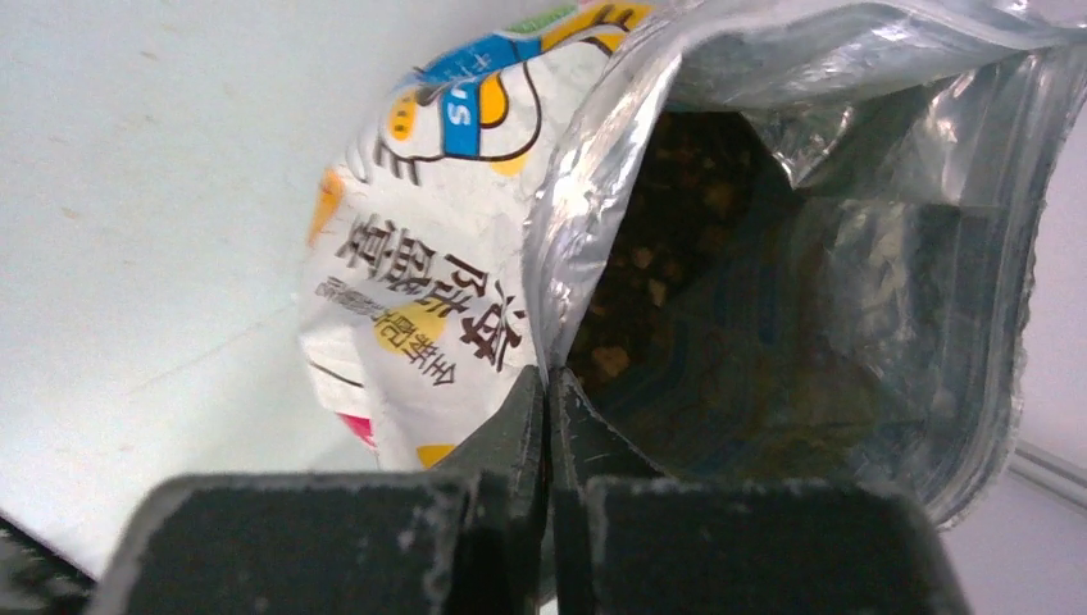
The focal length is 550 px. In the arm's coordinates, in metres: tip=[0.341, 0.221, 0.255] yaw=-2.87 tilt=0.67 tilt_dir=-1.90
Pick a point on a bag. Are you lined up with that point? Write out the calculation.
Bag: at (908, 99)
Spot straight below the gripper: (506, 334)
Offset right in the image ≈ 0.133 m
Offset up in the image ≈ 0.070 m
Image right, in the arm's axes = (cos(yaw), sin(yaw)) = (cos(-2.87), sin(-2.87)) = (-0.963, -0.268)
Image up, in the arm's axes = (-sin(yaw), cos(yaw)) = (0.268, -0.963)
Move = offset right × image right + offset up × image up = 0.133 × (-0.963, -0.268) + 0.070 × (0.268, -0.963) = (-0.109, -0.103) m
Target = tip + move = (0.341, 0.221) + (-0.109, -0.103) = (0.232, 0.118) m
Length of the move = √((-0.109)² + (-0.103)²) = 0.150 m
Lined up (within 0.02 m)? 0.150 ≥ 0.02, so no
